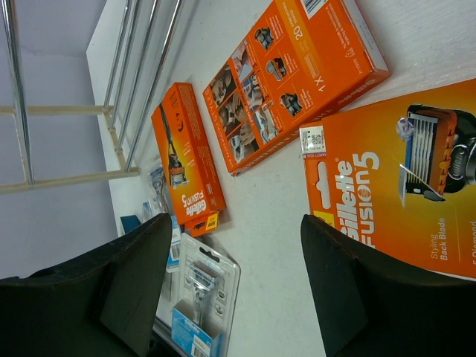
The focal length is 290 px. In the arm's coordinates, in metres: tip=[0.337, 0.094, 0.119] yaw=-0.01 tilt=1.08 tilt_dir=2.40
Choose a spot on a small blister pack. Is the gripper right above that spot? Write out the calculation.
Small blister pack: pixel (202, 315)
Going straight down, the gripper lands at: (342, 186)
Gap right in the picture: about -0.201 m
Gap up in the picture: about -0.236 m
Picture right, in the arm's axes = (cos(yaw), sin(yaw)) = (cos(-0.01), sin(-0.01)) = (1.000, -0.010)
Picture up, in the arm's axes = (-sin(yaw), cos(yaw)) = (0.010, 1.000)
Move = gap right * picture right + gap up * picture up = -0.201 * (1.000, -0.010) + (-0.236) * (0.010, 1.000) = (-0.203, -0.234) m
Goal = tip + move = (0.337, 0.094) + (-0.203, -0.234) = (0.134, -0.140) m
Length of the move = sqrt((-0.203)^2 + (-0.234)^2) = 0.310 m
Lined up (within 0.02 m)? 0.310 >= 0.02, so no
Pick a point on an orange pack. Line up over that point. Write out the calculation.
Orange pack: pixel (309, 57)
Going straight down, the gripper lands at: (342, 186)
Gap right in the picture: about -0.034 m
Gap up in the picture: about 0.088 m
Picture right, in the arm's axes = (cos(yaw), sin(yaw)) = (cos(-0.01), sin(-0.01)) = (1.000, -0.010)
Picture up, in the arm's axes = (-sin(yaw), cos(yaw)) = (0.010, 1.000)
Move = gap right * picture right + gap up * picture up = -0.034 * (1.000, -0.010) + 0.088 * (0.010, 1.000) = (-0.033, 0.088) m
Goal = tip + move = (0.337, 0.094) + (-0.033, 0.088) = (0.304, 0.182) m
Length of the move = sqrt((-0.033)^2 + 0.088^2) = 0.094 m
Already lined up (within 0.02 m)? 0.094 >= 0.02, so no
